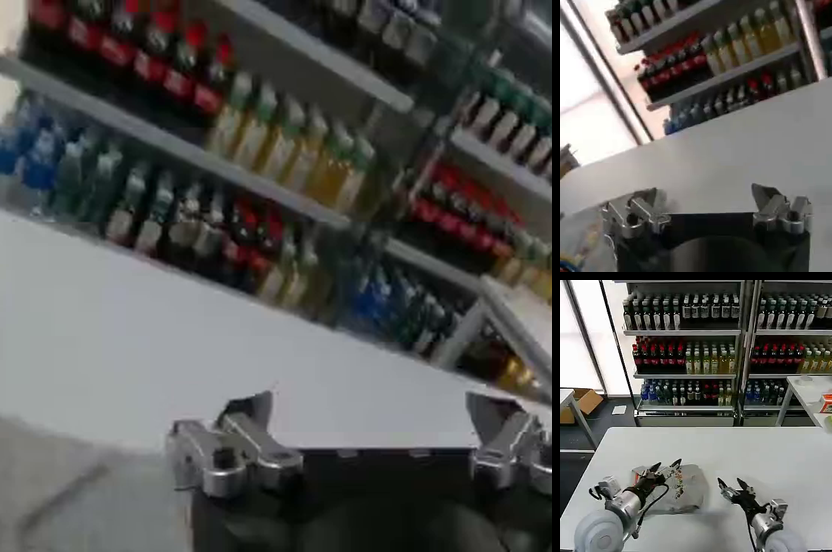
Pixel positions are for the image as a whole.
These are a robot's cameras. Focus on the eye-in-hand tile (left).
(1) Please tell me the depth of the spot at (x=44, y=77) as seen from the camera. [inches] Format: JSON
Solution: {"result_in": 45.2}
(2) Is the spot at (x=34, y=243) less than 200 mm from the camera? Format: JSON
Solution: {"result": false}
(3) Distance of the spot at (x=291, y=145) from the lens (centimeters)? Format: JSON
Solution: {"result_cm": 128.6}
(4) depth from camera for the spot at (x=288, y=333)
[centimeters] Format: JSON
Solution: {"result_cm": 59.1}
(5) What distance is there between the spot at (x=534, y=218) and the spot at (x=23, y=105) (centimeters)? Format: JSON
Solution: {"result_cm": 171.6}
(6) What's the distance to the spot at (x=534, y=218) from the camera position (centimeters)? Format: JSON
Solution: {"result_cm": 180.6}
